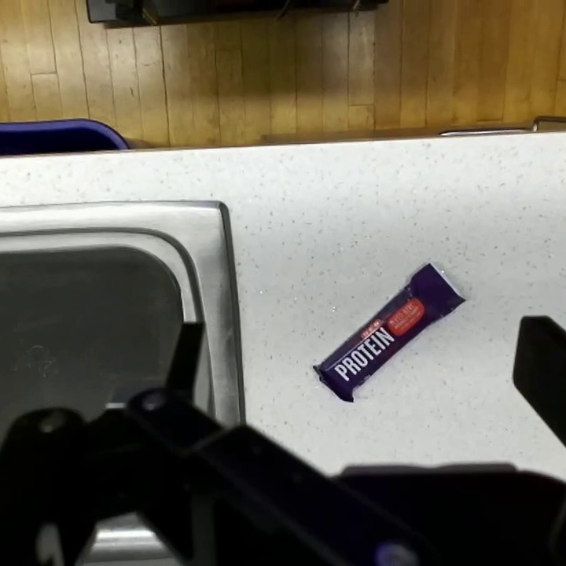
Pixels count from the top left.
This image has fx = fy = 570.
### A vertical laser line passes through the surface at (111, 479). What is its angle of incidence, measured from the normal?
Around 21 deg.

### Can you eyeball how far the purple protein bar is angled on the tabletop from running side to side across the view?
Around 45 deg.

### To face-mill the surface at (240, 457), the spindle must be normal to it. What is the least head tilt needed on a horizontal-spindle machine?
Around 1 deg.

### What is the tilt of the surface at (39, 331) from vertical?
Around 88 deg.

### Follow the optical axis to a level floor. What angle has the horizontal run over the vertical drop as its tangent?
Around 17 deg.

